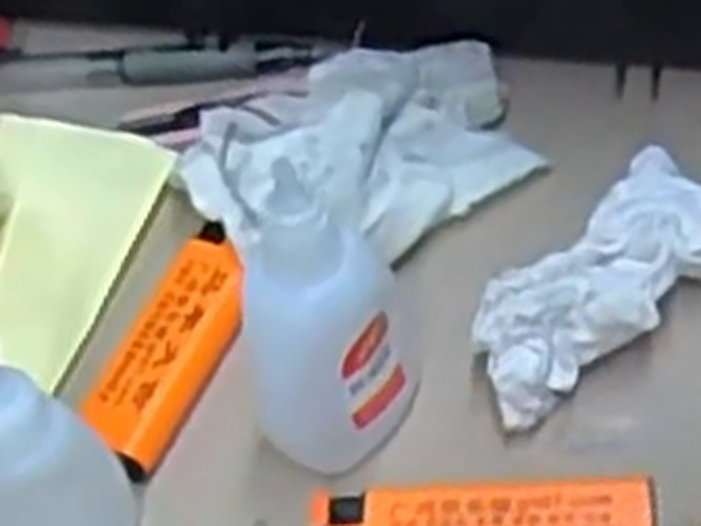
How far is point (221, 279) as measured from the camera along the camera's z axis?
0.428m

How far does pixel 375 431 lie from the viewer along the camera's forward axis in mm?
397

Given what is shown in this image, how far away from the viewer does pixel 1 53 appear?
50.3 centimetres

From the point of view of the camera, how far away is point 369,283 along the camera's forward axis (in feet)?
1.250

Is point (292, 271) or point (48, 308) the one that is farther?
point (48, 308)

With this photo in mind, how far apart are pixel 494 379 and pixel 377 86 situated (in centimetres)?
9.6

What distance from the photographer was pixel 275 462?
1.328 ft

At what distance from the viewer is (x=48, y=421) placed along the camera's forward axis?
366mm

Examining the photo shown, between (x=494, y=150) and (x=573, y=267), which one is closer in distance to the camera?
(x=573, y=267)

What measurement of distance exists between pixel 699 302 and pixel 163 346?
0.456 ft

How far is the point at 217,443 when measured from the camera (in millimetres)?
408

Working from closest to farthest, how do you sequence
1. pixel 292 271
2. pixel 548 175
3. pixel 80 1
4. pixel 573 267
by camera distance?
pixel 292 271 → pixel 573 267 → pixel 548 175 → pixel 80 1

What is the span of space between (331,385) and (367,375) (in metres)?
0.011

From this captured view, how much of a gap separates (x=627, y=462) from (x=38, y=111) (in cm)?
21.3

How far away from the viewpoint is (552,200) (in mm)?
451

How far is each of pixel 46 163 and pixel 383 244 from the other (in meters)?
0.104

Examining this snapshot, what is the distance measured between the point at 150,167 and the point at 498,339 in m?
0.120

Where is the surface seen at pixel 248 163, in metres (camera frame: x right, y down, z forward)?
(-0.027, -0.026, 0.436)

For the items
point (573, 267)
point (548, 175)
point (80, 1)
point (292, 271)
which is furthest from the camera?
point (80, 1)

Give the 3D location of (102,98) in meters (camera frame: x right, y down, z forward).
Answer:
(-0.073, -0.049, 0.493)

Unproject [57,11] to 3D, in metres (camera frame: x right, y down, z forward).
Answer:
(-0.090, -0.077, 0.510)

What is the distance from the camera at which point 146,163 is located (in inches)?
18.25

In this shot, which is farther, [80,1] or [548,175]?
[80,1]
